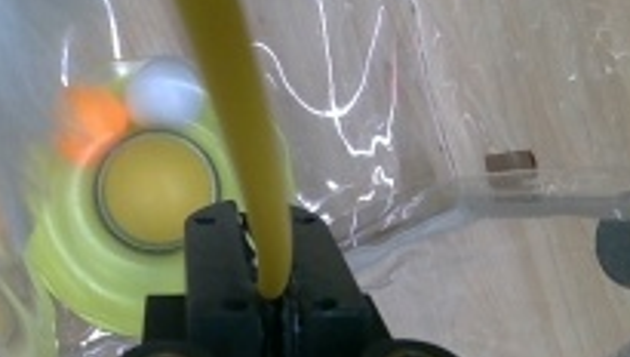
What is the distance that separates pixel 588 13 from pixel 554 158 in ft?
0.234

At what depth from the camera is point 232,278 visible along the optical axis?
8.9cm

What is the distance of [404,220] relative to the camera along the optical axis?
315 millimetres

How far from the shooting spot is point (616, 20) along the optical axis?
1.165 feet

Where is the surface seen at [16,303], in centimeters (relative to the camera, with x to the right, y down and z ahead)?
(-12.3, 5.1, 25.8)

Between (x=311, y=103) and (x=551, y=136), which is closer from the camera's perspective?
(x=311, y=103)

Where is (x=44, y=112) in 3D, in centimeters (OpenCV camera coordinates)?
(-11.1, -2.7, 26.2)

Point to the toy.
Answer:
(152, 201)

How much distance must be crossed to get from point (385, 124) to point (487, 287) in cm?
9.3

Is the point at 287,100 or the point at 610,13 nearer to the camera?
the point at 287,100

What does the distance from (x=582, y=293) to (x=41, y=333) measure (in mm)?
258

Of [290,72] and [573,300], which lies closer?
[290,72]

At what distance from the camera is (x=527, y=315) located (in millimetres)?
341

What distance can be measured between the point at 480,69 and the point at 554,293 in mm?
115

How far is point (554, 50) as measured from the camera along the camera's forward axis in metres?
0.344

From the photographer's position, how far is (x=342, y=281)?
89 mm

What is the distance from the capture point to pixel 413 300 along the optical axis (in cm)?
32.1

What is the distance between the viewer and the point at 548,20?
0.342m
